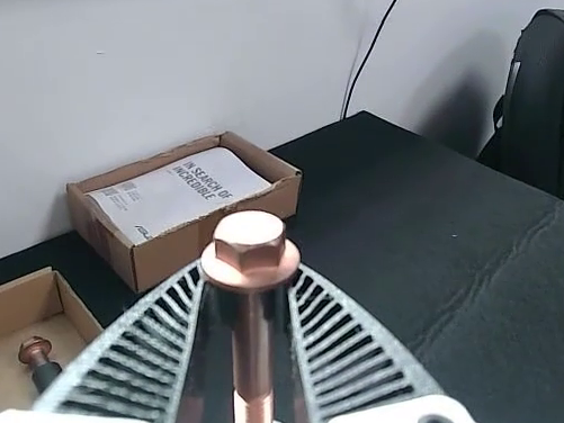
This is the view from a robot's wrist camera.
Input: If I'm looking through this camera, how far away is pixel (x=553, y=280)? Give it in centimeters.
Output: Around 53.4 cm.
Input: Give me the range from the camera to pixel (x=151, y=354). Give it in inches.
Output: 3.8 in, roughly.
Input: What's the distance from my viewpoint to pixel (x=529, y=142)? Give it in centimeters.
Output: Estimated at 91.3 cm.
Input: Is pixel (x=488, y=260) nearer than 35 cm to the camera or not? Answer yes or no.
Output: no
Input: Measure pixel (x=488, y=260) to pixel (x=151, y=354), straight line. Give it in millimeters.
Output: roughly 515 mm
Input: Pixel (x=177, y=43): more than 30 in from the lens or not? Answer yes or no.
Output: no
